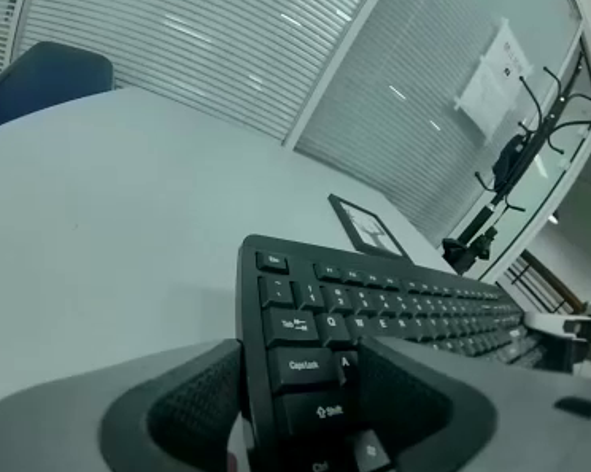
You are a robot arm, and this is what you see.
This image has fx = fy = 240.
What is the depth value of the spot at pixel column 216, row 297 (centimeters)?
About 19.8 centimeters.
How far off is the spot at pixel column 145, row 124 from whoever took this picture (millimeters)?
393 millimeters.
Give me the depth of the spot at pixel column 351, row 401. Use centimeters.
10.5 centimeters, roughly.
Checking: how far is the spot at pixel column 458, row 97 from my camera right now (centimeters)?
Depth: 77.4 centimeters.
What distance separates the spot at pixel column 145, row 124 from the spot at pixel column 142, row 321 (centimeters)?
About 41.4 centimeters apart.
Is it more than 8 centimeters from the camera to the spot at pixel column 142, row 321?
yes
